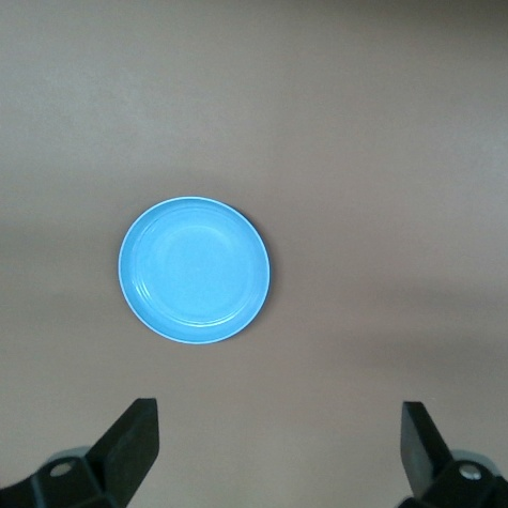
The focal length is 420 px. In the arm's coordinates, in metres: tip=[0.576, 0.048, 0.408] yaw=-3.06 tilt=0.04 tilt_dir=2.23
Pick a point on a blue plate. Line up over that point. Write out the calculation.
Blue plate: at (193, 261)
Spot straight below the gripper: (293, 257)
Offset right in the picture ≈ -0.137 m
Offset up in the picture ≈ -0.003 m
Picture right, in the arm's axes = (cos(yaw), sin(yaw)) = (cos(-3.06), sin(-3.06)) = (-0.997, -0.082)
Picture up, in the arm's axes = (-sin(yaw), cos(yaw)) = (0.082, -0.997)
Move = offset right · picture right + offset up · picture up = -0.137 · (-0.997, -0.082) + (-0.003) · (0.082, -0.997) = (0.136, 0.014) m
Target = tip + move = (0.576, 0.048) + (0.136, 0.014) = (0.712, 0.062) m
Length of the move = √(0.136² + 0.014²) = 0.137 m
Already lined up (within 0.02 m)? 0.137 ≥ 0.02, so no
